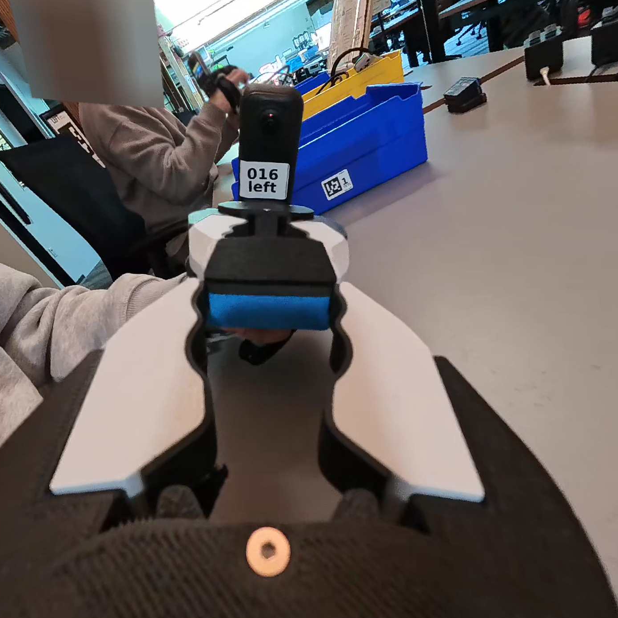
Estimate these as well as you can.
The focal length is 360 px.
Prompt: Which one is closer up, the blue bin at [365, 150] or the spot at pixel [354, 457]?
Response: Should be the spot at pixel [354, 457].

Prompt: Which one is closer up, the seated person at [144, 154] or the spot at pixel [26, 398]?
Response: Should be the spot at pixel [26, 398].

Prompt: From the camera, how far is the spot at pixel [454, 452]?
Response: Around 7 cm.

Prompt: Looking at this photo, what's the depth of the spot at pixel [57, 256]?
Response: Around 373 cm.

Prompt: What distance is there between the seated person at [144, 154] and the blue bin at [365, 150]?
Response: Straight line: 70 cm.

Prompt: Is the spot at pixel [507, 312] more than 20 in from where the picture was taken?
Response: No.

